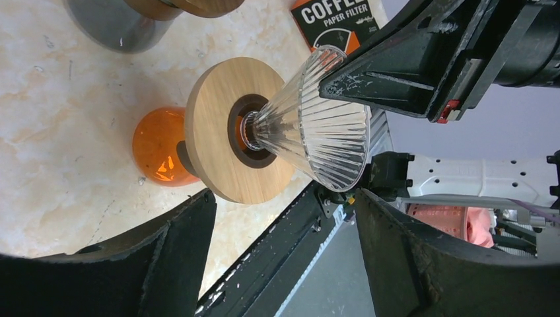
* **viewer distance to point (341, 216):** 612 millimetres
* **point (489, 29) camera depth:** 167 millimetres
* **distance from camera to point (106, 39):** 274 millimetres
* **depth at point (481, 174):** 437 millimetres
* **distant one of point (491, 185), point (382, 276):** Point (491, 185)
